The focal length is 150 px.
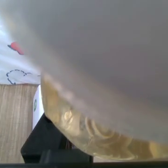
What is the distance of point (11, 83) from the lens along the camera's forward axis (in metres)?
0.273

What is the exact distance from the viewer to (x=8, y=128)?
9.14 inches

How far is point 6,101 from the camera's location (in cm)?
25.4

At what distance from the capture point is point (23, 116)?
0.248 meters

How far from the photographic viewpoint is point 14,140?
225 mm

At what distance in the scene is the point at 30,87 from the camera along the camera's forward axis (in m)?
0.282

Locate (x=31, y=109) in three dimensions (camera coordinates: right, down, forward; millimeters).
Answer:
(-84, 41, 258)

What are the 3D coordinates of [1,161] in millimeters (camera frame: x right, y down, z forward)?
(-104, 99, 207)

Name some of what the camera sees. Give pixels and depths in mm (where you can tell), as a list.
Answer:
- drink bottle (93, 135)
- bag (0, 60): 257 mm

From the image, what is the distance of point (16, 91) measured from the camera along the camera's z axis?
271mm

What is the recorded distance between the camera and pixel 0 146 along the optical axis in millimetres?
215
